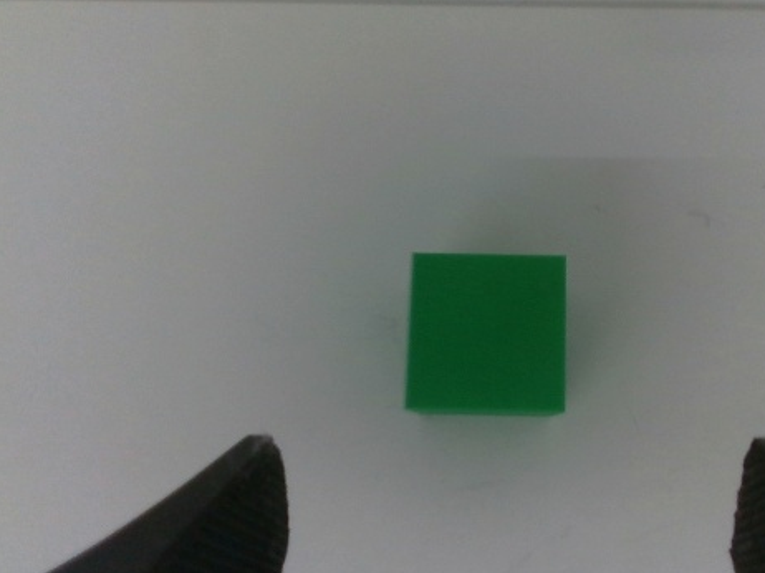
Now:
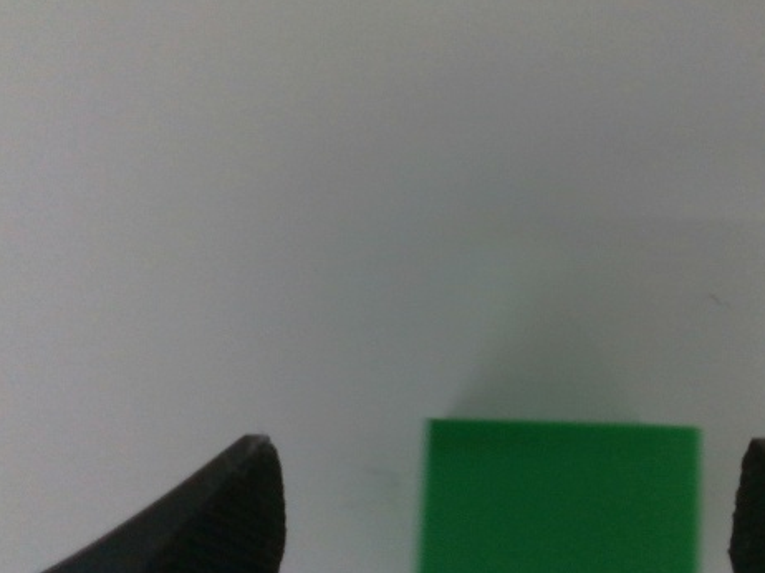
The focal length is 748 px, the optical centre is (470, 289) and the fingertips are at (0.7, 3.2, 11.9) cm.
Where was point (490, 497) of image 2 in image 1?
[456, 303]
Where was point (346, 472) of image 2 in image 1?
[364, 319]
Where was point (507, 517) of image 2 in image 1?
[466, 313]
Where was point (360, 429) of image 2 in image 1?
[373, 291]
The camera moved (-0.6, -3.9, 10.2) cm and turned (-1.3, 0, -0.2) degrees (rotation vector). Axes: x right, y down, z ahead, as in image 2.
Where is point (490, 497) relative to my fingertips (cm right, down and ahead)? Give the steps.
In image 1: (456, 303)
Lens distortion: small
Without the rotation = (456, 303) rotated by (1.3, 0, 0.2) degrees = (456, 286)
Shift in y = 286 − 497 = -211 px
Pixels from centre = 286 − 289 = -3 px
Depth = (focal length × move down − pixels from centre × move ahead) / shift = (748 × (-3.9) − (-3) × 10.2) / (-211) = (-2917.2 − (-30.6)) / (-211) = -2886.6 / (-211) = 13.7 cm
Right of the camera = (x − centre x) × depth / focal length = (490 − 470) × 13.7 / 748 = 0.4 cm
Down from the camera = (y − centre y) × depth / focal length = (497 − 289) × 13.7 / 748 = 3.8 cm
Offset = (right, down, depth) − fingertips = (0.4, 3.8, 13.7) − (0.7, 3.2, 11.9) = (-0.3, 0.6, 1.8) cm
Between the fingers? no
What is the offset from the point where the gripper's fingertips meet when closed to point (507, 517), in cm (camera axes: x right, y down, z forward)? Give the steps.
In image 1: (466, 313)
Lens distortion: small
Without the rotation = (466, 313) rotated by (1.3, 0, 0.2) degrees = (466, 296)
Shift in y = 296 − 517 = -221 px
Pixels from centre = 296 − 289 = 7 px
Depth = (focal length × move down − pixels from centre × move ahead) / shift = (748 × (-3.9) − 7 × 10.2) / (-221) = (-2917.2 − 71.4) / (-221) = -2988.6 / (-221) = 13.5 cm
Right of the camera = (x − centre x) × depth / focal length = (507 − 470) × 13.5 / 748 = 0.7 cm
Down from the camera = (y − centre y) × depth / focal length = (517 − 289) × 13.5 / 748 = 4.1 cm
Offset = (right, down, depth) − fingertips = (0.7, 4.1, 13.5) − (0.7, 3.2, 11.9) = (0.0, 0.9, 1.6) cm
Between the fingers? maybe
